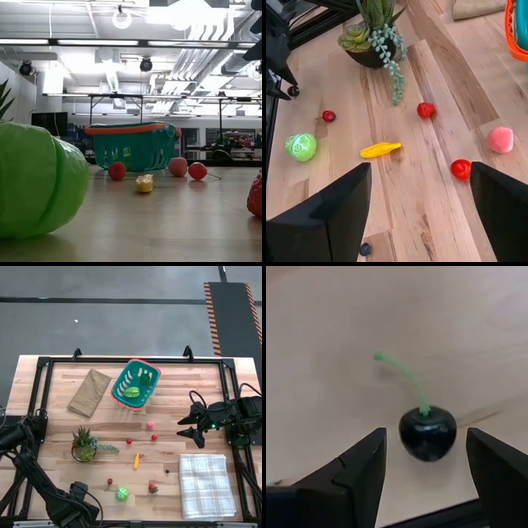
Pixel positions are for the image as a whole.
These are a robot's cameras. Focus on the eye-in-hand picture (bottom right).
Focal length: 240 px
The straight-line distance between the gripper tips and the dark cherry at (x=427, y=433) is 0.007 metres.
